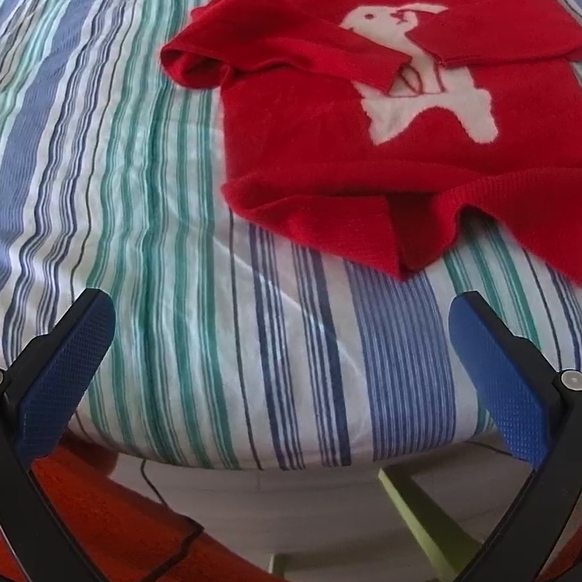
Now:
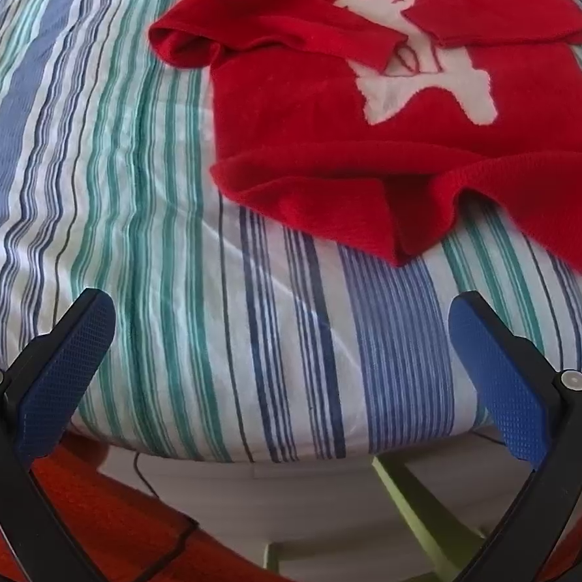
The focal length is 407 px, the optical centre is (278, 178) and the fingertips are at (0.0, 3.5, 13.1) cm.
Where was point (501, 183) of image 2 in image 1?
[501, 199]
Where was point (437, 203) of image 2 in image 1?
[439, 220]
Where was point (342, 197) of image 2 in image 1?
[348, 215]
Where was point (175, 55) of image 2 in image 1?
[186, 76]
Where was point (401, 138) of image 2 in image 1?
[404, 157]
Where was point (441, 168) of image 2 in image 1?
[443, 186]
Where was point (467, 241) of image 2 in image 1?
[468, 256]
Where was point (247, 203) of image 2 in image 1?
[256, 221]
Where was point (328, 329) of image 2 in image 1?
[334, 340]
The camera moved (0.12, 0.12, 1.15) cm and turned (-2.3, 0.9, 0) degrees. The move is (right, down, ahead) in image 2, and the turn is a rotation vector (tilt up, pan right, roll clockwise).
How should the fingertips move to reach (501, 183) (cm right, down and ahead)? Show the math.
In image 1: (501, 199)
Lens distortion: too large to triangulate
Depth ≈ 22.4 cm
Right of the camera ≈ 13.8 cm
Down from the camera ≈ 0.3 cm
From the fingertips = (right, down, depth) - fingertips = (13.8, 0.3, 22.4) - (0.0, 3.5, 13.1) = (13.8, -3.2, 9.3) cm
Is that point where the fingertips would close? no
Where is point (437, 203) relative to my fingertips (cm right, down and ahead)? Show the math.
In image 1: (439, 220)
Lens distortion: small
Without the rotation = (439, 220) rotated by (2.3, -0.9, 0) degrees = (431, 203)
Parallax in x = 431 - 437 = -6 px, too small to triangulate
Depth ≈ 23.8 cm
Right of the camera ≈ 9.8 cm
Down from the camera ≈ 1.6 cm
From the fingertips = (right, down, depth) - fingertips = (9.8, 1.6, 23.8) - (0.0, 3.5, 13.1) = (9.8, -1.9, 10.7) cm
Is that point where the fingertips would close? no
